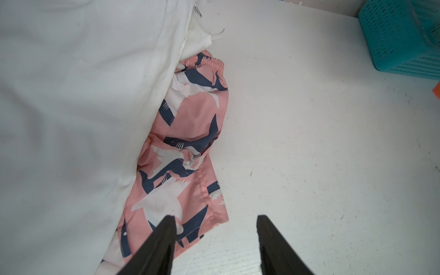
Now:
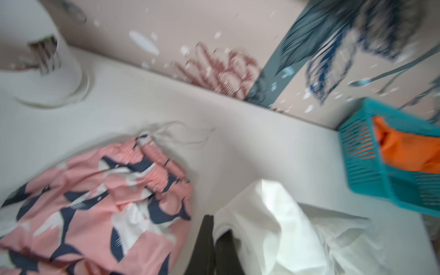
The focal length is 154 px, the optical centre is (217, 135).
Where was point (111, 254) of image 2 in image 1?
[163, 120]
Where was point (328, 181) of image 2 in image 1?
[352, 63]
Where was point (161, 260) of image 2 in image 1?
[209, 119]
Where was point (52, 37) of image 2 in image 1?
out of view
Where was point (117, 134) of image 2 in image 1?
hidden
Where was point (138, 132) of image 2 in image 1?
hidden
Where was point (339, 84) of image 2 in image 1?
out of view
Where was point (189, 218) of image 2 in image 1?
[226, 89]
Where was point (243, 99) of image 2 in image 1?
out of view
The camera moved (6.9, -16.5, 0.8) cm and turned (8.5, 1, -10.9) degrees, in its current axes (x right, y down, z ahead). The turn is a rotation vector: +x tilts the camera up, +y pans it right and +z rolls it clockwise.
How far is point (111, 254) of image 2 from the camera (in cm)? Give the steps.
Same point in image 1: (163, 120)
Lens distortion: small, but non-square pixels can throw off triangulation
Depth by eye ≈ 22.0 cm
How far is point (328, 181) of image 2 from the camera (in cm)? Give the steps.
Same point in image 1: (352, 63)
Lens distortion: small, but non-square pixels can throw off triangulation
Depth by eye ≈ 42.0 cm
